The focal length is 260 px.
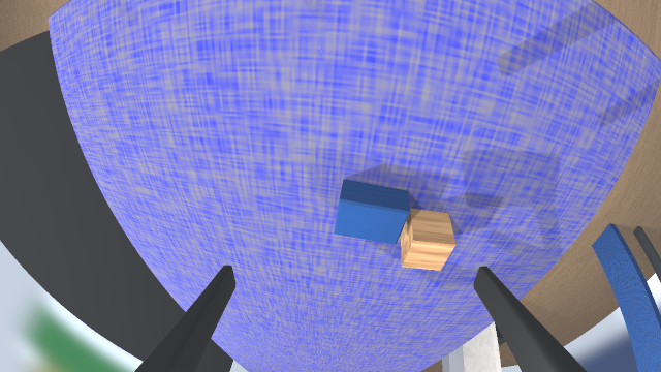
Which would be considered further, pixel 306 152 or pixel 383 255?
pixel 383 255

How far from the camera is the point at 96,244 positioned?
1.221 ft

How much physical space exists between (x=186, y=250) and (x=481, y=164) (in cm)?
29.8

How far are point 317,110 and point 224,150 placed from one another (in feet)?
0.235

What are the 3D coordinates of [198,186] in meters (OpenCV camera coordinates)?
(-0.106, 0.000, 0.189)

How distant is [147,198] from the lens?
21.5cm

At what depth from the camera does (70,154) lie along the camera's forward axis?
0.295m

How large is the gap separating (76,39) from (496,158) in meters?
0.331

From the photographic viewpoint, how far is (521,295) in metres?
0.222

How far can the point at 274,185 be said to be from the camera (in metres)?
0.175

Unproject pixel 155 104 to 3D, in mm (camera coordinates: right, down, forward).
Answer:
(-124, -57, 148)

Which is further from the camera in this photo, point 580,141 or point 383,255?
point 383,255

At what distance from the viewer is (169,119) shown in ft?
0.504

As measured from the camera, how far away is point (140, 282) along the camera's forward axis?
1.685 ft

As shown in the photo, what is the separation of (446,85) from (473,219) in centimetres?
10.1

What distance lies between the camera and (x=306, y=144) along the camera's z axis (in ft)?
0.496

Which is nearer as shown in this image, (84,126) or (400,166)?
(400,166)
